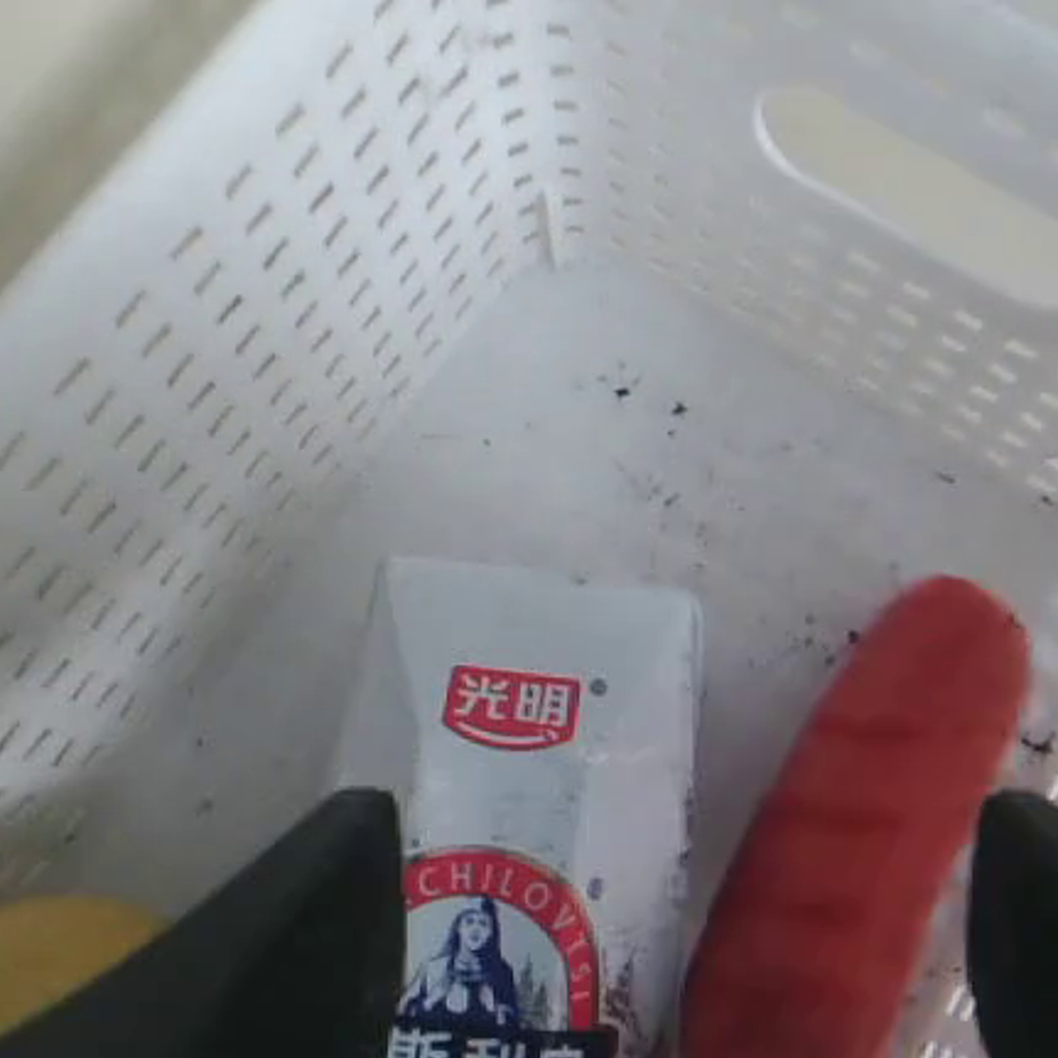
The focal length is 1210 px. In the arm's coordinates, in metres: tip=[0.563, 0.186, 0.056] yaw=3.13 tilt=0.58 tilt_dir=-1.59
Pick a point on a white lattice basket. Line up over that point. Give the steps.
White lattice basket: at (339, 330)
Where the gripper would land: (687, 867)
Offset right in the image ≈ -0.053 m
Offset up in the image ≈ 0.077 m
Image right, in the arm's axes = (cos(yaw), sin(yaw)) = (cos(3.13), sin(3.13)) = (-1.000, 0.012)
Image up, in the arm's axes = (-sin(yaw), cos(yaw)) = (-0.012, -1.000)
Move = offset right × image right + offset up × image up = -0.053 × (-1.000, 0.012) + 0.077 × (-0.012, -1.000) = (0.052, -0.078) m
Goal = tip + move = (0.563, 0.186) + (0.052, -0.078) = (0.615, 0.108) m
Distance to move = √(0.052² + (-0.078)²) = 0.094 m
Lined up before moving (within 0.02 m)? 0.094 ≥ 0.02, so no
